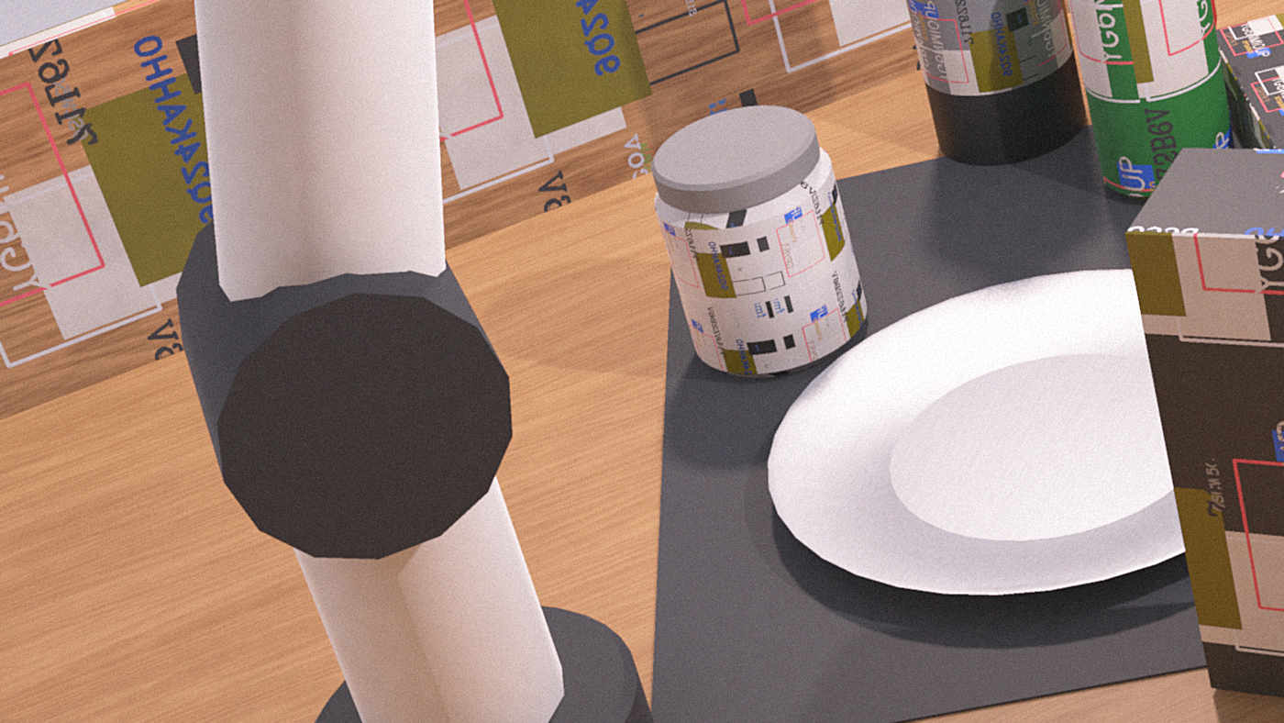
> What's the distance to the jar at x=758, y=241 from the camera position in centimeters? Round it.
116 cm
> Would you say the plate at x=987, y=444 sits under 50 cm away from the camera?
No
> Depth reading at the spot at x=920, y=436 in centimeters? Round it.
112 cm
